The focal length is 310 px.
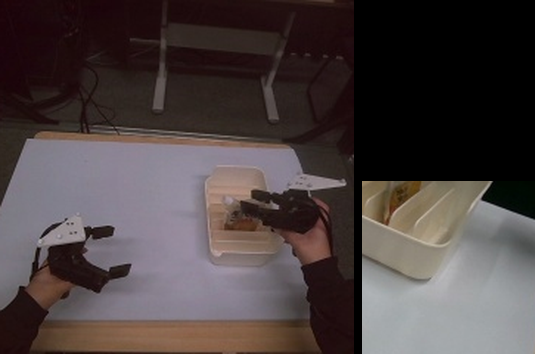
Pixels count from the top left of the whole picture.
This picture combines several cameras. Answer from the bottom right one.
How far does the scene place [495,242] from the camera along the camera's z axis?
461mm

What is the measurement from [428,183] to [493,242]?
0.414 ft

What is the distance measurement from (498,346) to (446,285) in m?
0.09

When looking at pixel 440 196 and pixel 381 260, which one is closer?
pixel 381 260

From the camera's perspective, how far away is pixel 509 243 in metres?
0.47

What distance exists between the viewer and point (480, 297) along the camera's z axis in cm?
34.4

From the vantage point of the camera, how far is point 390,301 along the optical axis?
0.953 ft

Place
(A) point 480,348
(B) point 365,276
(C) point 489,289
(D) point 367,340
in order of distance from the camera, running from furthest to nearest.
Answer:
(C) point 489,289 → (B) point 365,276 → (A) point 480,348 → (D) point 367,340

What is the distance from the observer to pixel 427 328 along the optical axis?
0.914 ft

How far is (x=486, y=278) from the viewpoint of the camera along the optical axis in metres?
0.38

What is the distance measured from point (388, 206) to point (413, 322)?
0.13m

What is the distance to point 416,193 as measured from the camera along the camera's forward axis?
1.147 ft

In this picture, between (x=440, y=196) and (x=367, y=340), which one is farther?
(x=440, y=196)

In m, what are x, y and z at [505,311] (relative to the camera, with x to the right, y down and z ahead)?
(0.056, 0.046, 0.338)

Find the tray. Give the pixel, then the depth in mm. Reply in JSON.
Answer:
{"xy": [369, 230], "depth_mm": 303}

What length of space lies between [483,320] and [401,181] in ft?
0.53

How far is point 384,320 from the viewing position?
0.881 ft

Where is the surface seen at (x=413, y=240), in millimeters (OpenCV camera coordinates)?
(-34, -25, 292)
